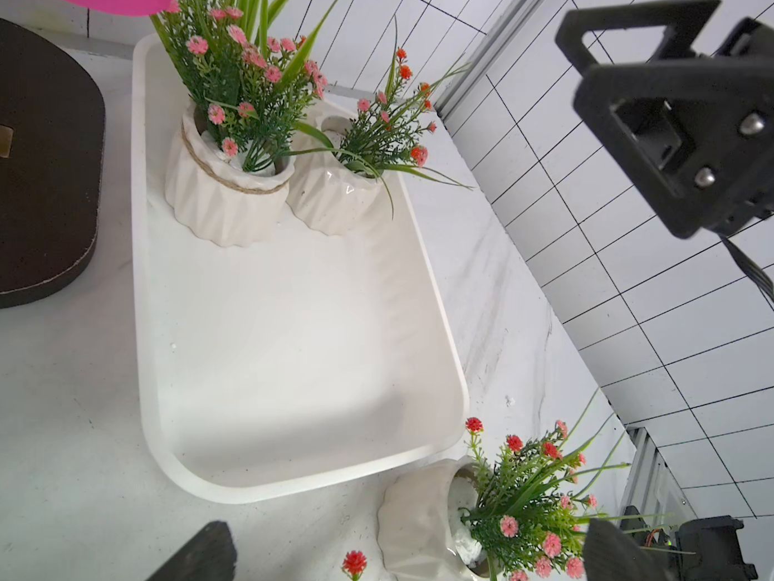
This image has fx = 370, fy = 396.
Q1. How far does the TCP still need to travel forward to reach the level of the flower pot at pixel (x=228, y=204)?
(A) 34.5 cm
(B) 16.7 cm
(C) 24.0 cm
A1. (C) 24.0 cm

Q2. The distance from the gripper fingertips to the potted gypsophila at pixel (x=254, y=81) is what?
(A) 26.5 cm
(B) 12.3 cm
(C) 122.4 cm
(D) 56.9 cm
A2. (A) 26.5 cm

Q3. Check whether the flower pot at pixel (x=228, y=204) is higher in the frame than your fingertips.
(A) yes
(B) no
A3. (A) yes

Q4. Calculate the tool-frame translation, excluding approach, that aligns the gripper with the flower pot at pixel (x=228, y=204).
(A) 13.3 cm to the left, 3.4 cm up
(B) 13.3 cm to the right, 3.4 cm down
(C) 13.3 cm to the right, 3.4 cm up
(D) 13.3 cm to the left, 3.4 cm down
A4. (A) 13.3 cm to the left, 3.4 cm up

